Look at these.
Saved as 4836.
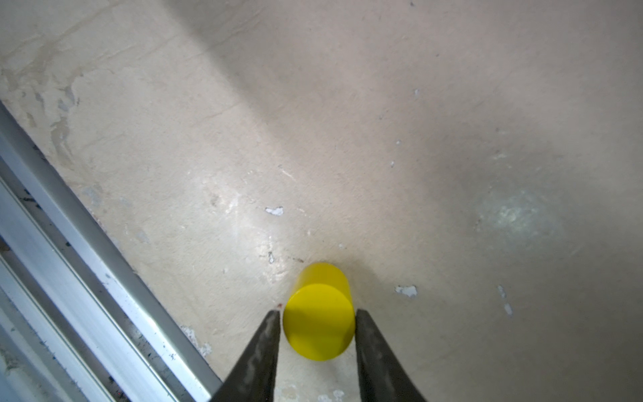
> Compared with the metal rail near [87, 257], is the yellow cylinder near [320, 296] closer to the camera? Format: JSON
{"answer": true}
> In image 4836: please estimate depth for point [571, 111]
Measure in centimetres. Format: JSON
{"answer_cm": 11.4}
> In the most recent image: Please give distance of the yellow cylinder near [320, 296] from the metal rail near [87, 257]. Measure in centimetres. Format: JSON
{"answer_cm": 14.3}
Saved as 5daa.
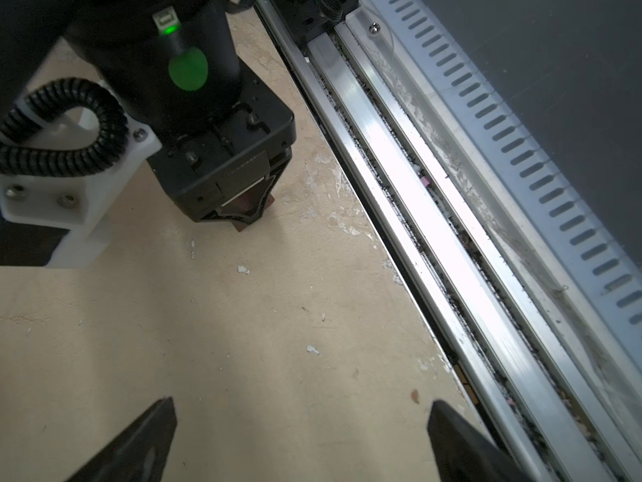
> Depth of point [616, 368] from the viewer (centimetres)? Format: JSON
{"answer_cm": 18.8}
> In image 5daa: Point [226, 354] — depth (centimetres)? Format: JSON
{"answer_cm": 21.0}
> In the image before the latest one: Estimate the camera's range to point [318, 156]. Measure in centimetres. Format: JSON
{"answer_cm": 12.2}
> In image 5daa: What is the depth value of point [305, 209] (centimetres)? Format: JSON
{"answer_cm": 22.6}
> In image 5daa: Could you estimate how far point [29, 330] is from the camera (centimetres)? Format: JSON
{"answer_cm": 22.7}
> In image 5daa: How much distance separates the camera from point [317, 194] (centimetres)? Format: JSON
{"answer_cm": 22.7}
